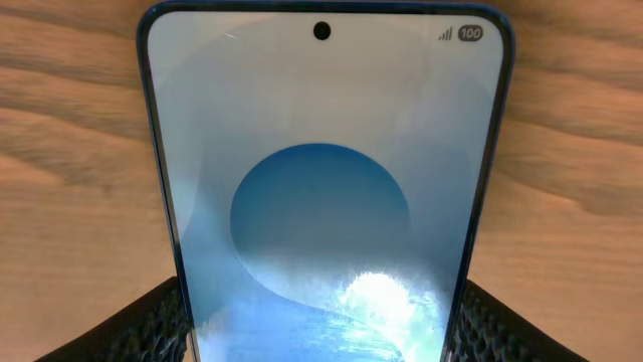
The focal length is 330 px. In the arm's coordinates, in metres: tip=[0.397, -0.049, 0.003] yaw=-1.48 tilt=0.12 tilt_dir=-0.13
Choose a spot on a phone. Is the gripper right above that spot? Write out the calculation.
Phone: pixel (327, 102)
Spot straight below the gripper: (320, 296)
Gap right in the picture: about 0.000 m
Gap up in the picture: about 0.055 m
Picture right, in the arm's axes = (cos(yaw), sin(yaw)) = (cos(-1.48), sin(-1.48)) = (0.091, -0.996)
Picture up, in the arm's axes = (-sin(yaw), cos(yaw)) = (0.996, 0.091)
Move = gap right * picture right + gap up * picture up = 0.000 * (0.091, -0.996) + 0.055 * (0.996, 0.091) = (0.055, 0.005) m
New position = tip + move = (0.397, -0.049) + (0.055, 0.005) = (0.452, -0.044) m
Length of the move = sqrt(0.055^2 + 0.005^2) = 0.055 m
Lined up (within 0.02 m)? 0.055 >= 0.02, so no
